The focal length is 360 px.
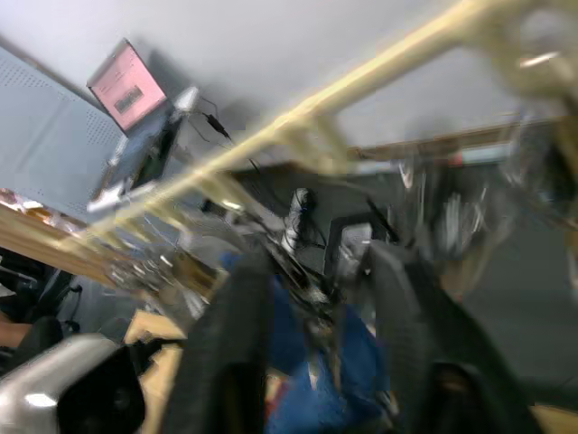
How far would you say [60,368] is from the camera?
0.158 m

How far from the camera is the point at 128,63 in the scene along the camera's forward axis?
115.9 cm

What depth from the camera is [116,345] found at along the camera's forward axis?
18.7 centimetres

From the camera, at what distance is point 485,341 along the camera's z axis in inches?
2.66

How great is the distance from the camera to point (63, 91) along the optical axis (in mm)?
1453

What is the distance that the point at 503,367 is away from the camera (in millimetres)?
64

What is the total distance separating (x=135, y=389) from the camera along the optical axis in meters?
0.200

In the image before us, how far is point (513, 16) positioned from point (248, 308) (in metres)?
0.093

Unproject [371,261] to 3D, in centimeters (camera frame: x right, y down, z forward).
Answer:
(2.2, 1.2, 9.4)

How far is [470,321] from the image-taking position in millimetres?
71

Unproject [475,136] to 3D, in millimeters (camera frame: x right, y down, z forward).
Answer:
(549, -235, 1041)

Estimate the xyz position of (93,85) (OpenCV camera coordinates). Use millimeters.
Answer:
(-732, -485, 1306)

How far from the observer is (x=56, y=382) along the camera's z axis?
152 mm

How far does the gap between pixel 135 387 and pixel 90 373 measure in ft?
0.127
